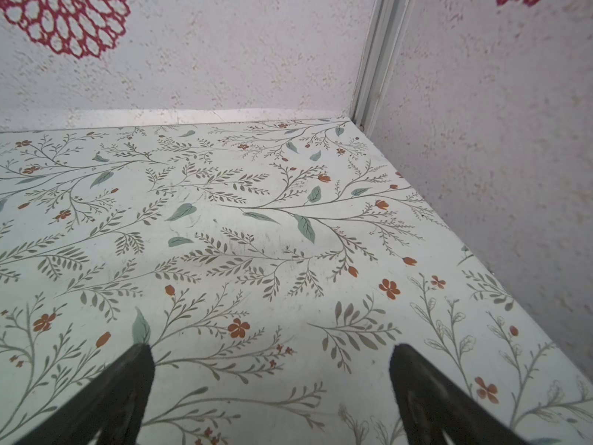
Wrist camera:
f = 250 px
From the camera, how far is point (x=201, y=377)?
Maybe 154 mm.
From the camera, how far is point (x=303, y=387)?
Maybe 159 mm.
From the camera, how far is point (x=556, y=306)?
Maybe 251 mm.
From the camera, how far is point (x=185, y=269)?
Maybe 204 mm.
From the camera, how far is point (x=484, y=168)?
Maybe 295 mm.
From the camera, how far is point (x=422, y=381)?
Maybe 82 mm.
